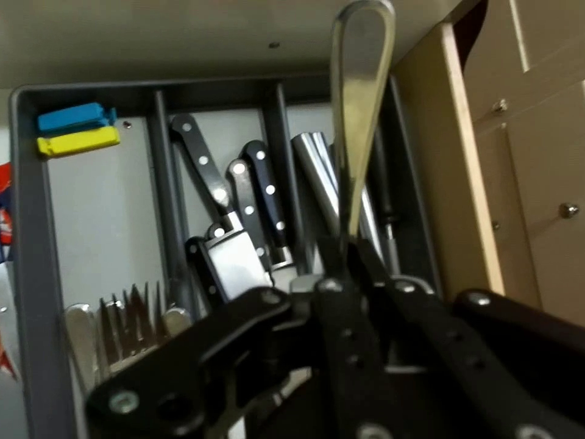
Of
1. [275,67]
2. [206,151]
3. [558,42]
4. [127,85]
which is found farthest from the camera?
[558,42]

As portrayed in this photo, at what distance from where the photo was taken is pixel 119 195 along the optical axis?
15.12 inches

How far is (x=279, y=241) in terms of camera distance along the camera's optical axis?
39.9 centimetres

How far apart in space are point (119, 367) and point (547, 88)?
0.98 meters

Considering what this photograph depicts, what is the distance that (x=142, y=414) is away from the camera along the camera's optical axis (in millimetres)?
80

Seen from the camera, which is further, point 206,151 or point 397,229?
point 397,229

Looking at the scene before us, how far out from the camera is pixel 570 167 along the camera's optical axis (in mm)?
925

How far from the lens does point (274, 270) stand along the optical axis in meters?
0.40

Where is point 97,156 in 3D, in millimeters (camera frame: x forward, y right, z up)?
(381, -171, 55)

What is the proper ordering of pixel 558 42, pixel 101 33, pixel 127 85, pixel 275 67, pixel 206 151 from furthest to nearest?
pixel 558 42
pixel 275 67
pixel 206 151
pixel 127 85
pixel 101 33

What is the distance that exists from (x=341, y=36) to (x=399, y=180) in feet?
0.98

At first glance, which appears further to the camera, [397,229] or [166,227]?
[397,229]

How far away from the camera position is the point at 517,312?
118 mm

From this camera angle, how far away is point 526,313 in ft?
0.39

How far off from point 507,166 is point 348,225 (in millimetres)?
1038

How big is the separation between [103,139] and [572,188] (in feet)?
2.96

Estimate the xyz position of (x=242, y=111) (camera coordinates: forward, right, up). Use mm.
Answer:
(432, -49, 105)

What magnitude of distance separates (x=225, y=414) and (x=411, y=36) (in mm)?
393

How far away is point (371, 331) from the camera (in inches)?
3.99

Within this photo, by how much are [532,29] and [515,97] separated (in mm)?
139

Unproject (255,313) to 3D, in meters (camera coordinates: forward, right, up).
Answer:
(0.112, -0.010, -0.024)

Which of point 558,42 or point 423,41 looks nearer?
point 423,41

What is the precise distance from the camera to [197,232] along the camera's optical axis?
401mm
